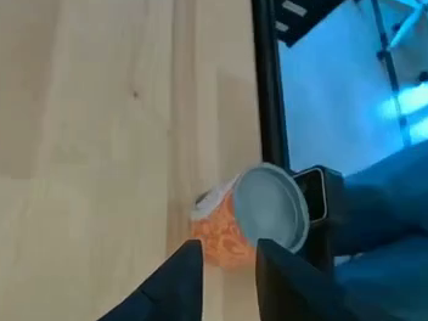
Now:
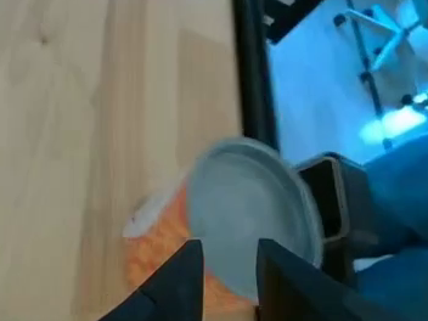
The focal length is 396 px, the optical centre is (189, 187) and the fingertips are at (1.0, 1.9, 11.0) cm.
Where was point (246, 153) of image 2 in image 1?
[266, 171]
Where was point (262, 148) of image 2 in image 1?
[275, 169]
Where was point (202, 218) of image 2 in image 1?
[240, 211]
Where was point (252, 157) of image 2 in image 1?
[270, 173]
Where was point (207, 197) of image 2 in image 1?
[243, 199]
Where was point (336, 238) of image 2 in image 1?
[319, 220]
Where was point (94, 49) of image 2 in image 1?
[164, 97]
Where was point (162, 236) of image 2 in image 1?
[218, 220]
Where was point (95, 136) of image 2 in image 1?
[170, 156]
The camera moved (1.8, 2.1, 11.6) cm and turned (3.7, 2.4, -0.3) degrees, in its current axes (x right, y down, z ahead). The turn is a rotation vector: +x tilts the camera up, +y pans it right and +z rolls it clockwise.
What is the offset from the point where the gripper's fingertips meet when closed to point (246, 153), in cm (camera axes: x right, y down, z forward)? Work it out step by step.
In image 1: (266, 171)
Lens distortion: small
Corrected for the turn = (266, 171) rotated by (-3.7, -2.4, 0.3) degrees = (249, 197)
Disparity in y = 197 − 153 = 44 px
Pixels from centre = 197 − 187 = 10 px
Depth = (focal length × move down − pixels from centre × move ahead) / disparity = (396 × 2.1 − 10 × 11.6) / 44 = (831.6 − 116) / 44 = 715.6 / 44 = 16.3 cm
Right of the camera = (x − centre x) × depth / focal length = (246 − 189) × 16.3 / 396 = 2.3 cm
Down from the camera = (y − centre y) × depth / focal length = (153 − 187) × 16.3 / 396 = -1.4 cm
From the fingertips = (right, down, depth) − fingertips = (2.3, -1.4, 16.3) − (1.0, 1.9, 11.0) = (1.3, -3.3, 5.3) cm
Between the fingers? no
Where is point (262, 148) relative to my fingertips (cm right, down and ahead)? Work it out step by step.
In image 1: (275, 169)
Lens distortion: small
Corrected for the turn = (275, 169) rotated by (-3.7, -2.4, 0.3) degrees = (258, 195)
Disparity in y = 195 − 148 = 47 px
Pixels from centre = 195 − 187 = 8 px
Depth = (focal length × move down − pixels from centre × move ahead) / disparity = (396 × 2.1 − 8 × 11.6) / 47 = (831.6 − 92.8) / 47 = 738.8 / 47 = 15.7 cm
Right of the camera = (x − centre x) × depth / focal length = (262 − 189) × 15.7 / 396 = 2.9 cm
Down from the camera = (y − centre y) × depth / focal length = (148 − 187) × 15.7 / 396 = -1.5 cm
From the fingertips = (right, down, depth) − fingertips = (2.9, -1.5, 15.7) − (1.0, 1.9, 11.0) = (1.9, -3.4, 4.7) cm
Between the fingers? no
